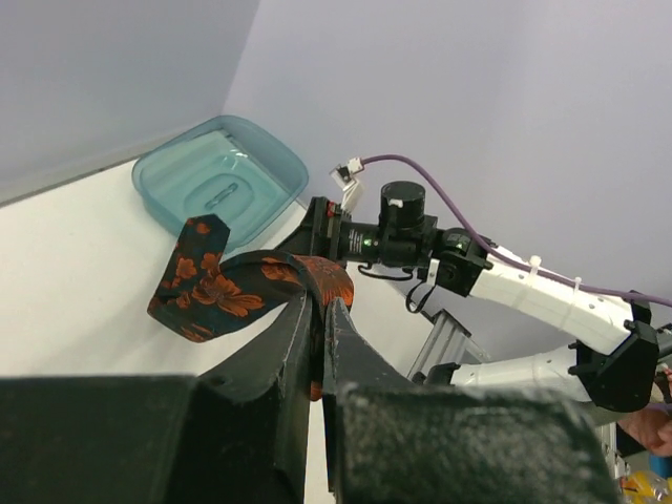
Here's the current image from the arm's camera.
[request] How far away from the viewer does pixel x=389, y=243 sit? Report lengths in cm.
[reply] 54.0 centimetres, roughly.
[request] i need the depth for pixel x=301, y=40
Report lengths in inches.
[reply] Roughly 33.0 inches from the viewpoint.
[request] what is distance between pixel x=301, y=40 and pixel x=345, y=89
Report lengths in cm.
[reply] They're about 13.5 centimetres apart.
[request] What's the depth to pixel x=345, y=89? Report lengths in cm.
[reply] Depth: 84.2 centimetres.
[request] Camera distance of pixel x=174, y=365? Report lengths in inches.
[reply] The depth is 24.8 inches.
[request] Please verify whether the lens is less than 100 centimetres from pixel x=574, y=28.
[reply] yep
